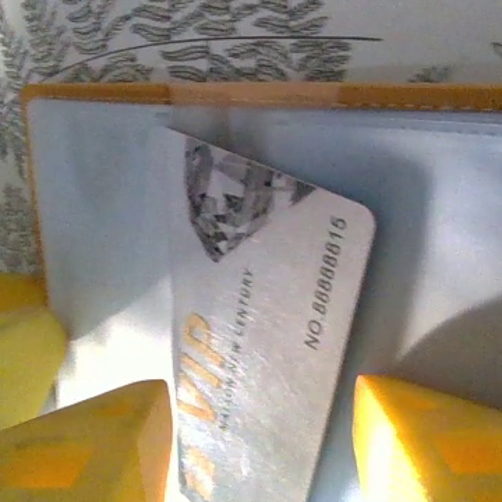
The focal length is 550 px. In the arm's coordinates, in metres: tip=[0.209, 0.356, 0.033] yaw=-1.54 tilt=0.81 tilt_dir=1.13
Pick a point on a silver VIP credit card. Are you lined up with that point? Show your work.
Silver VIP credit card: at (268, 311)
Where the gripper would land if lowered straight down: (297, 388)
Gap right in the image: about -0.006 m
Gap up in the image: about 0.014 m
Image right, in the arm's axes = (cos(yaw), sin(yaw)) = (cos(-1.54), sin(-1.54)) = (0.031, -1.000)
Image up, in the arm's axes = (-sin(yaw), cos(yaw)) = (1.000, 0.031)
Move = gap right * image right + gap up * image up = -0.006 * (0.031, -1.000) + 0.014 * (1.000, 0.031) = (0.014, 0.006) m
Target = tip + move = (0.209, 0.356) + (0.014, 0.006) = (0.223, 0.362) m
Length of the move = sqrt(0.014^2 + 0.006^2) = 0.015 m
Lined up (within 0.02 m)? 0.015 < 0.02, so yes
